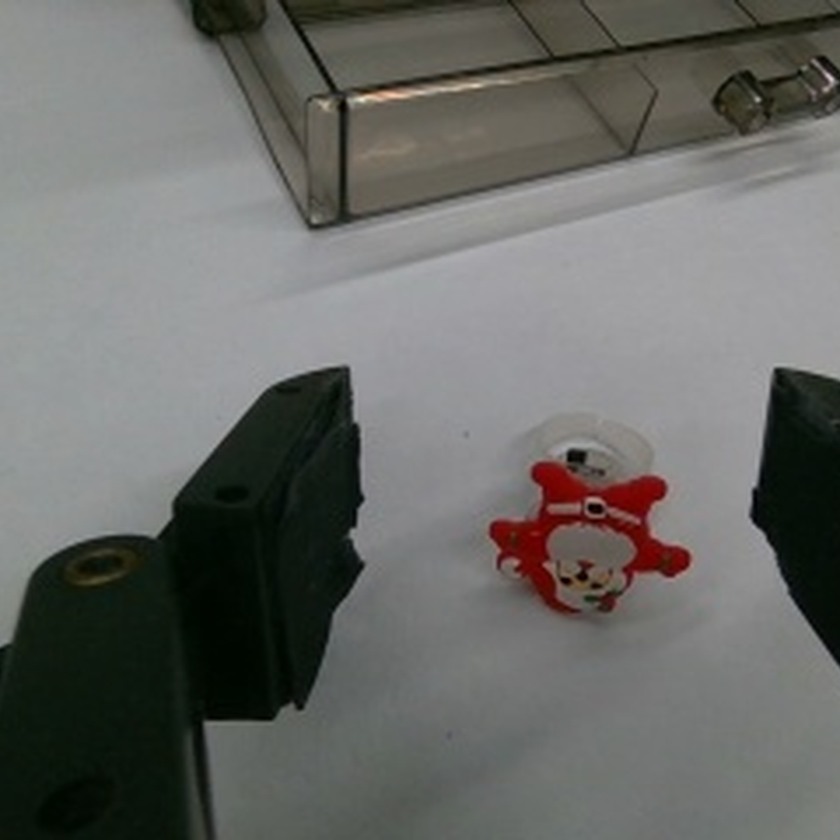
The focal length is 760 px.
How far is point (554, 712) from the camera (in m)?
0.11
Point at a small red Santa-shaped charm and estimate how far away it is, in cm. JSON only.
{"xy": [575, 551], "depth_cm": 10.7}
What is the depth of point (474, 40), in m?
0.19
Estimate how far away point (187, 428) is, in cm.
12.3
